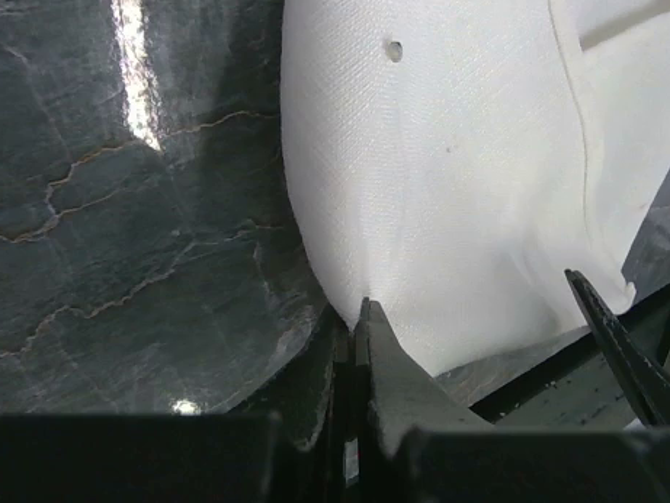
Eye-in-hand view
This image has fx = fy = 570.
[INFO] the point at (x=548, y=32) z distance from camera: 18.6 cm
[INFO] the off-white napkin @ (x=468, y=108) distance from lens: 17.8 cm
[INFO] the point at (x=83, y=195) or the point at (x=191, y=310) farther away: the point at (x=191, y=310)
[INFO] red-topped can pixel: not in the image
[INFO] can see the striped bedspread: 0
